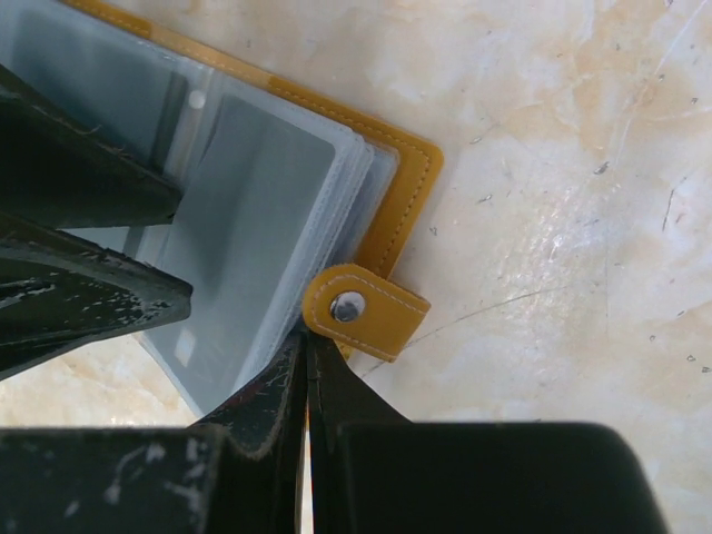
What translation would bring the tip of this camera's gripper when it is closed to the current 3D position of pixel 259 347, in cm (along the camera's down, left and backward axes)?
(0.3, 1.5, 0.3)

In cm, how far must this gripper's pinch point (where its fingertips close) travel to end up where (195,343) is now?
4.1

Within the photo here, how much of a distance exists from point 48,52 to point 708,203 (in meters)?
0.207

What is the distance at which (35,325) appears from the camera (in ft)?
0.367

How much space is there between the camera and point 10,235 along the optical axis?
9.2cm

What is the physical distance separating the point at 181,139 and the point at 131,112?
1.9 centimetres

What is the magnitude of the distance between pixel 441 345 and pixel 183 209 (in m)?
0.096

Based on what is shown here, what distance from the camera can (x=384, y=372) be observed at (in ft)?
0.543

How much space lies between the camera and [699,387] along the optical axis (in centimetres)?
15.3

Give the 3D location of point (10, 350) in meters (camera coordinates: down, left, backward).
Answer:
(0.021, 0.086, -0.113)

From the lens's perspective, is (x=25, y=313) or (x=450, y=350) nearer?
(x=25, y=313)

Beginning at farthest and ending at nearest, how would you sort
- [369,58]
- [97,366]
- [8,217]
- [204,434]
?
[97,366] > [369,58] > [8,217] > [204,434]

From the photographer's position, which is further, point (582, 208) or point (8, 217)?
point (582, 208)

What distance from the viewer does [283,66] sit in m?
0.148

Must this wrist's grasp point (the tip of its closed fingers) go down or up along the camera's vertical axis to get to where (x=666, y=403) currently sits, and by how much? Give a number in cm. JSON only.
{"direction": "down", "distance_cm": 2.1}

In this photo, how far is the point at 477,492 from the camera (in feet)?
0.104

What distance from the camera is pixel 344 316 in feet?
0.448

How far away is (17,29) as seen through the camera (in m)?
0.150

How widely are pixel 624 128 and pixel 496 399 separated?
3.57 inches

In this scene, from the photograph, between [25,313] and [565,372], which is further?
[565,372]

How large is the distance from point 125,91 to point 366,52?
0.077 meters

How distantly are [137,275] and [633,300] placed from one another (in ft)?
0.465

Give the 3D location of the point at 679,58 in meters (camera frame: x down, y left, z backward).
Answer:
(-0.056, -0.087, -0.135)

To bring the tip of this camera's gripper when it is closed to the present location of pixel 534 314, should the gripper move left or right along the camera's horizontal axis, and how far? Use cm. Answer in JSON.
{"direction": "right", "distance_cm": 7.0}

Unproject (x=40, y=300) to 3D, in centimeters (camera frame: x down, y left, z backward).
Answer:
(0.8, 7.4, -10.7)

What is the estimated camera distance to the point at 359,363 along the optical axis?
6.52 inches

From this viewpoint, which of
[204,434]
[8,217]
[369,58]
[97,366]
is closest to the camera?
[204,434]
